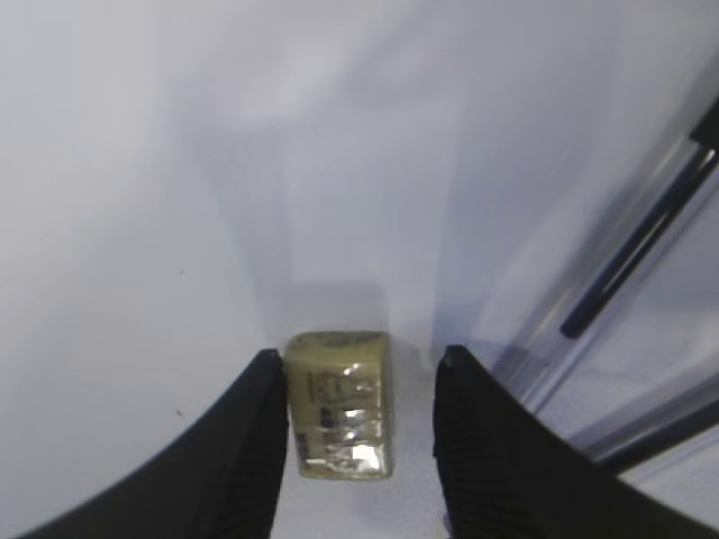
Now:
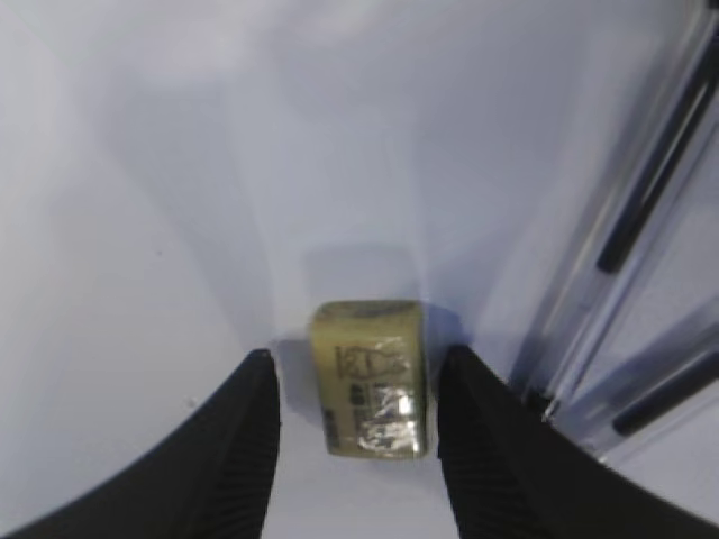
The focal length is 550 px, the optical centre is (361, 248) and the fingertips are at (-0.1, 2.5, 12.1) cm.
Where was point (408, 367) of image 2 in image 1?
[374, 392]
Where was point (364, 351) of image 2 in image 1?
[334, 377]
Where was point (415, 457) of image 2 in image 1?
[381, 479]
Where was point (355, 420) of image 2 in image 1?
[325, 442]
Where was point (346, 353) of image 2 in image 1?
[317, 378]
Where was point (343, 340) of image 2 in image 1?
[314, 367]
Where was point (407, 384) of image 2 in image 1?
[373, 408]
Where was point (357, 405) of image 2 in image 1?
[327, 428]
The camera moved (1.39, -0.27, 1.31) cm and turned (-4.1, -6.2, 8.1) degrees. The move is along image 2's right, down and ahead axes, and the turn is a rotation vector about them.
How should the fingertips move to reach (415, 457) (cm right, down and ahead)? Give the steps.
In image 1: (381, 479)
Lens distortion: small
With the camera's turn undone = (381, 479) rotated by (4.1, 6.2, -8.1) degrees = (469, 428)
Disparity in x = 469 − 415 = 54 px
Pixels from centre = 469 − 361 = 108 px
Depth = (focal length × move right − pixels from centre × move ahead) / disparity = (550 × 1.39 − 108 × 1.31) / 54 = (764.5 − 141.48) / 54 = 623.02 / 54 = 11.5 cm
Right of the camera = (x − centre x) × depth / focal length = (415 − 361) × 11.5 / 550 = 1.1 cm
Down from the camera = (y − centre y) × depth / focal length = (457 − 248) × 11.5 / 550 = 4.4 cm
From the fingertips = (right, down, depth) − fingertips = (1.1, 4.4, 11.5) − (-0.1, 2.5, 12.1) = (1.2, 1.9, -0.6) cm
Between the fingers? maybe
